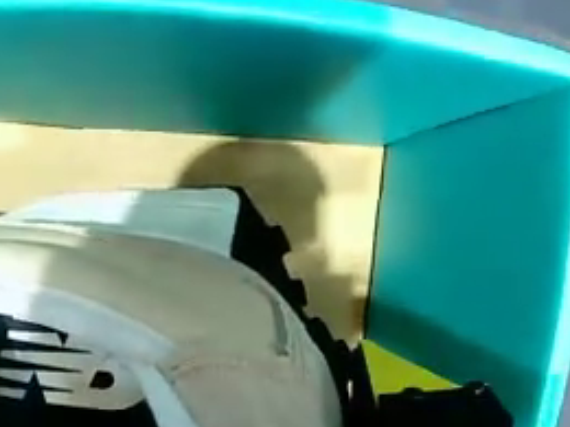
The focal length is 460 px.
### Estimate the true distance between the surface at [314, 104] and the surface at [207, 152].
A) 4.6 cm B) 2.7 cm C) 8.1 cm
C)

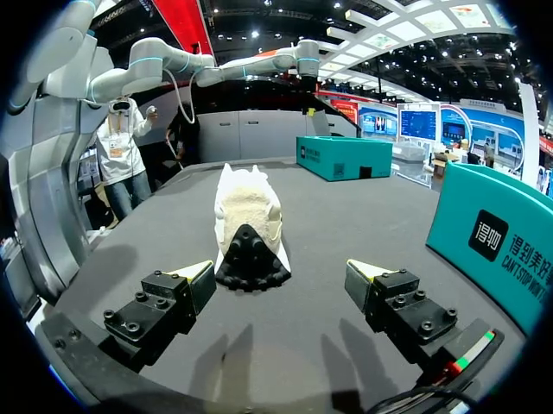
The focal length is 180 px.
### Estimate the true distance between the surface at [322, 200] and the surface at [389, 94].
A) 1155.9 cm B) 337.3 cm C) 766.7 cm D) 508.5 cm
C)

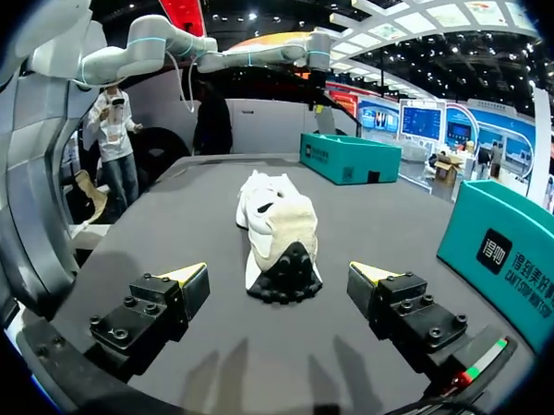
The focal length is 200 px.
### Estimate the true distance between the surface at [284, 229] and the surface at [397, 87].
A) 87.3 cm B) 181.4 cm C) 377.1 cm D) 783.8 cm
D)

